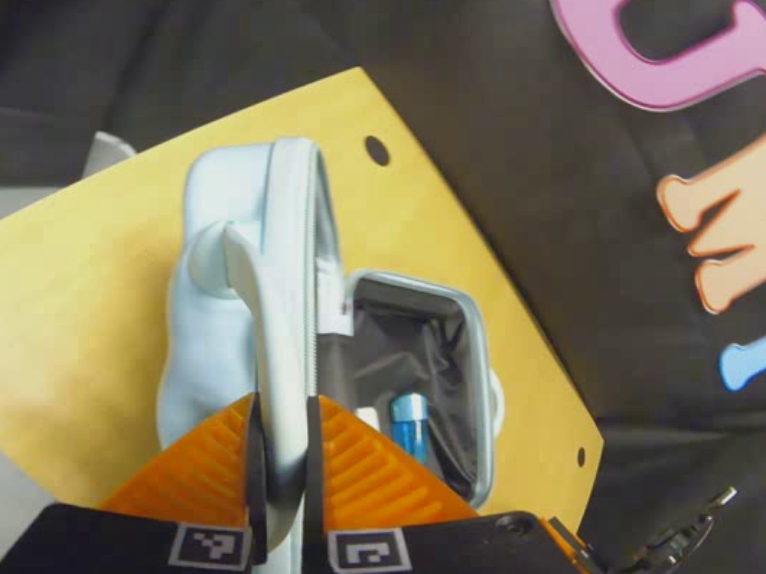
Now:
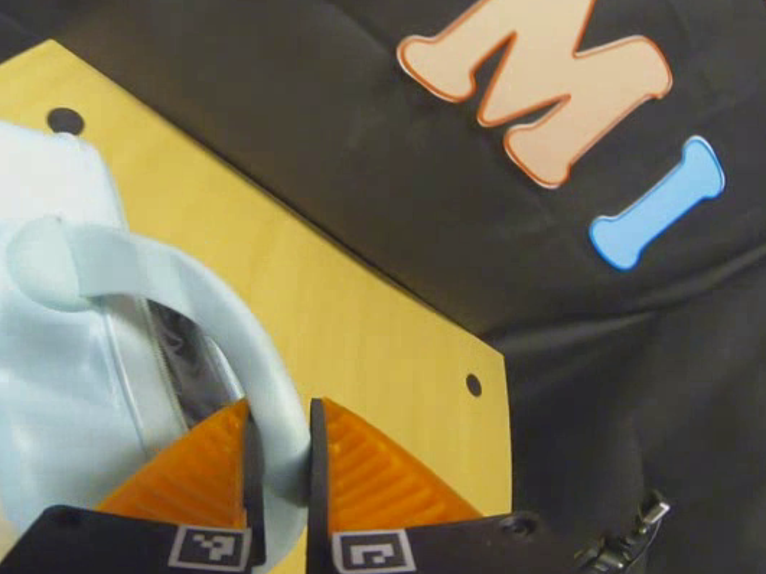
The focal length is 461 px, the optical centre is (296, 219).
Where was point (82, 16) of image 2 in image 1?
[398, 60]
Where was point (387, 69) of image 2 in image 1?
[643, 194]
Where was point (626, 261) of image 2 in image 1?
[735, 384]
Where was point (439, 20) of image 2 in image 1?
[695, 167]
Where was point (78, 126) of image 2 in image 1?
[385, 158]
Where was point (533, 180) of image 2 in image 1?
[702, 304]
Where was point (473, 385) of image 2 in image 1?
[581, 457]
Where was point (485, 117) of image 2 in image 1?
[694, 248]
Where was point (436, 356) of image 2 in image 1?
[566, 428]
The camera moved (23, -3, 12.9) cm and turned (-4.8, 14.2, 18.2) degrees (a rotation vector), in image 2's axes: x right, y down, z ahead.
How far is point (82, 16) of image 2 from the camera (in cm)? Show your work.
In image 1: (398, 60)
Lens distortion: too large to triangulate
Depth ≈ 58.6 cm
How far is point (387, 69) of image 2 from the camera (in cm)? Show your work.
In image 1: (643, 194)
Lens distortion: too large to triangulate
Depth ≈ 56.2 cm
